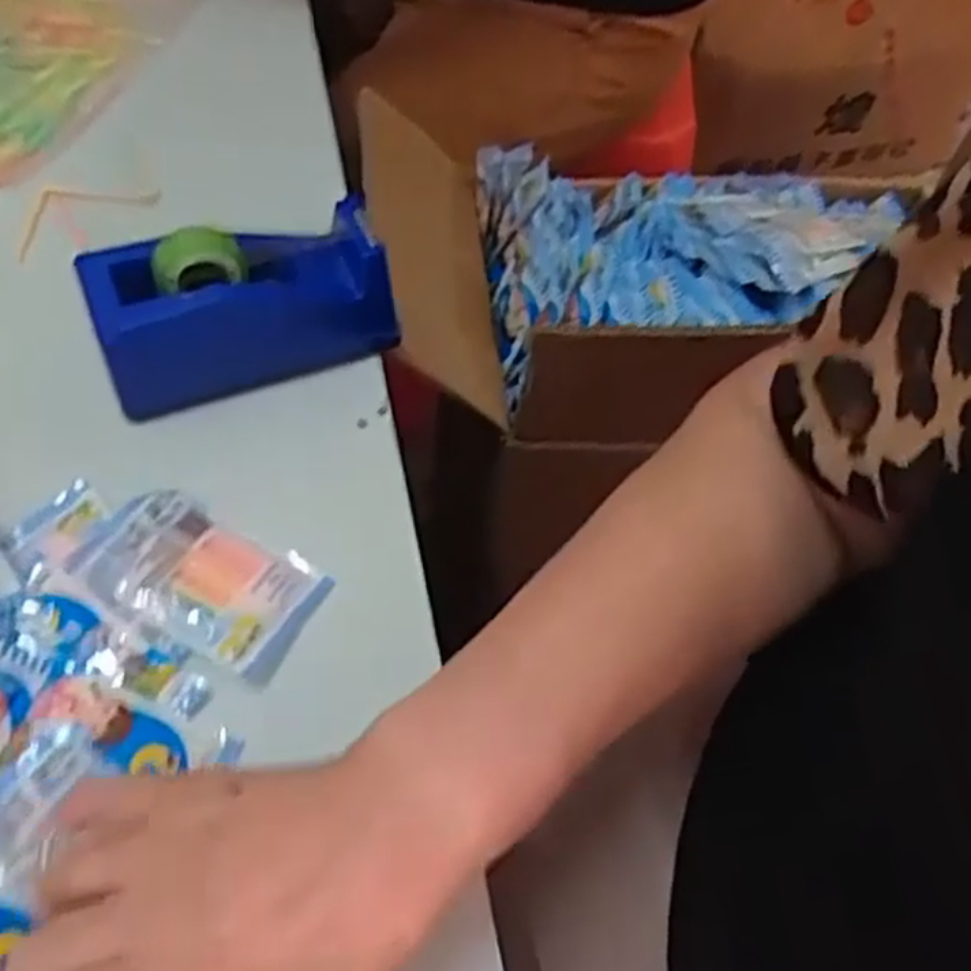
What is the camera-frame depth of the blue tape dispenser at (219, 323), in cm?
51.0
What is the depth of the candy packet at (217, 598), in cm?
45.6
